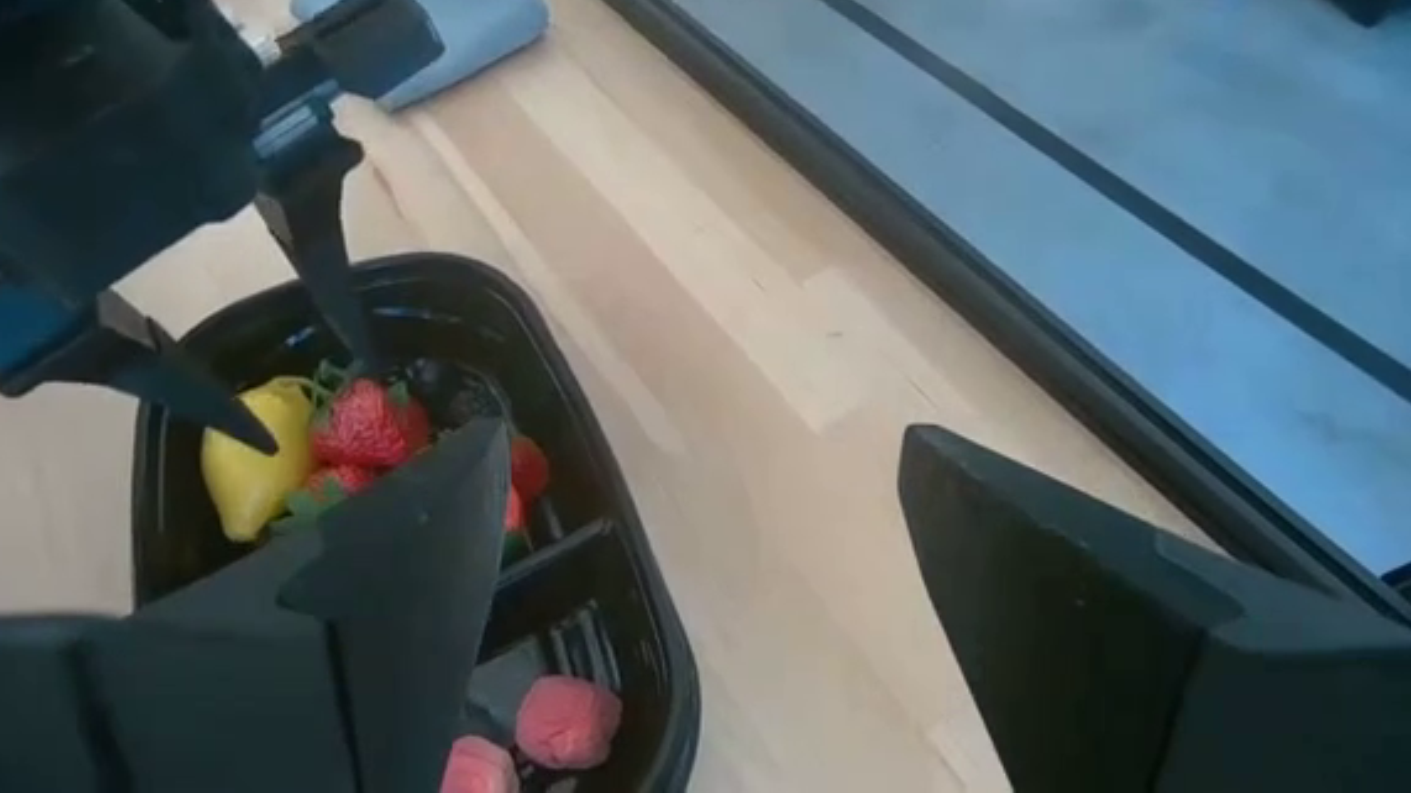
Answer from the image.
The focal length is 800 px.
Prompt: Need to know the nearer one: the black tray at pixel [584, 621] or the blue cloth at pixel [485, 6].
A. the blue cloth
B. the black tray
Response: B

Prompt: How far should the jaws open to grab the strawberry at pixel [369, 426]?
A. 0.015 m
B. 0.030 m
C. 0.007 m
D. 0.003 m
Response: B

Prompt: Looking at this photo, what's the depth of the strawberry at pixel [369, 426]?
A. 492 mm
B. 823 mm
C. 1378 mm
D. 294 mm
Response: D

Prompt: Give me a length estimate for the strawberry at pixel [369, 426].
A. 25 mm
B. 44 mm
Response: B

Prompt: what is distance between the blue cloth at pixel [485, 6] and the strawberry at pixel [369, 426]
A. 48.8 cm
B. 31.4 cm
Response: B

